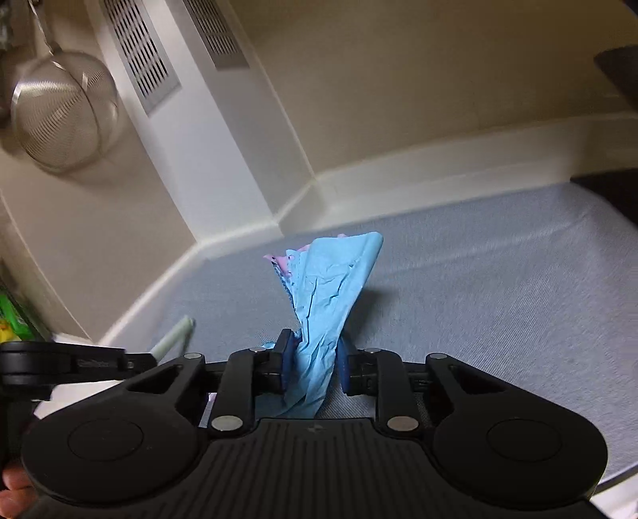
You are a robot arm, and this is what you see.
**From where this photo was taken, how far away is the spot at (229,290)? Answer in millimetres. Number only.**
331

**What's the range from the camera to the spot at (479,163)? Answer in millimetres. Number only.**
360

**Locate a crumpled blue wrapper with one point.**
(327,288)

